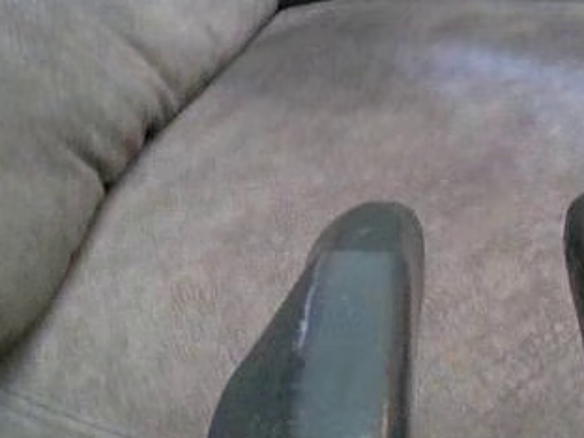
depth reading for the spot at 437,328 (cm): 30.1
depth reading for the spot at 337,126 (cm): 41.3
depth reading for the spot at 498,307 (cm): 30.0
